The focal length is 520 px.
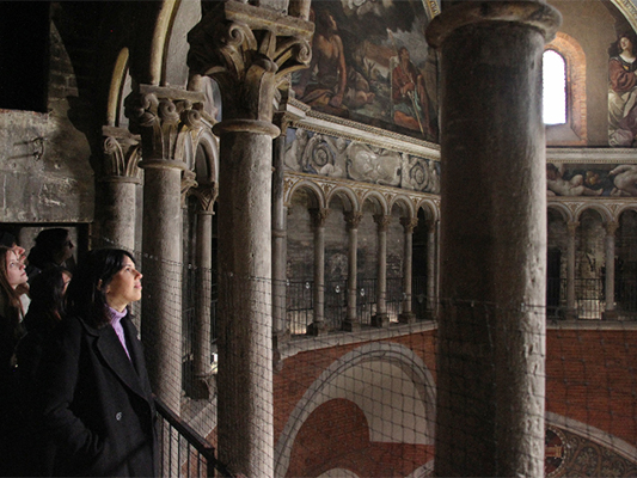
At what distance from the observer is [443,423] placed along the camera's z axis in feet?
6.69

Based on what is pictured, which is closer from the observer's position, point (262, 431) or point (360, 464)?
point (262, 431)

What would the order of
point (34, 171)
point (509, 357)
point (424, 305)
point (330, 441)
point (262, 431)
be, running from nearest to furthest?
point (509, 357), point (262, 431), point (34, 171), point (330, 441), point (424, 305)

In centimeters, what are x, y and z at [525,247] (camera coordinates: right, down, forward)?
(79, 3, 198)

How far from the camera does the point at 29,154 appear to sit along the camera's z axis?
6176mm

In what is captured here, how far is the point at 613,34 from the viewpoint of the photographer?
15282mm

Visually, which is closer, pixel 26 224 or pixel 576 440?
pixel 26 224

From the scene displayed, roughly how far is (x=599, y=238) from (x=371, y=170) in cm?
867

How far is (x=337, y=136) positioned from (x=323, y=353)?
15.7ft

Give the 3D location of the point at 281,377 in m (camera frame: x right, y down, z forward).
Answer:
(-0.68, 2.56, 9.72)

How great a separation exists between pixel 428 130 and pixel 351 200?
12.4 ft

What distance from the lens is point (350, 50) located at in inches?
482

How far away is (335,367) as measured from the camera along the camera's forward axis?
36.0 feet

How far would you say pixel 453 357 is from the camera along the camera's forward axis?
2.02 metres

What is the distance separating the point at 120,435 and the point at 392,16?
1320 centimetres

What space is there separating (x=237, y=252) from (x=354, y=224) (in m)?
8.90

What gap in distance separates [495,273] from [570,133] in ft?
51.7

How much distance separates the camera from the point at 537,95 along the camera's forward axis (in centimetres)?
206

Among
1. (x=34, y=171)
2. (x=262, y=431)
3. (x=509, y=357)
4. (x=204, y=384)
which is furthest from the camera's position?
(x=204, y=384)

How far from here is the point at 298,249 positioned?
13.2m

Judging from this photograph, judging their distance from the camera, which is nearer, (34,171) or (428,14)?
(34,171)

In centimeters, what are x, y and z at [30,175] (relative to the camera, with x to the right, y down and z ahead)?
(-336, -75, 616)

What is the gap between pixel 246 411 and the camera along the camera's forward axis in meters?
3.45
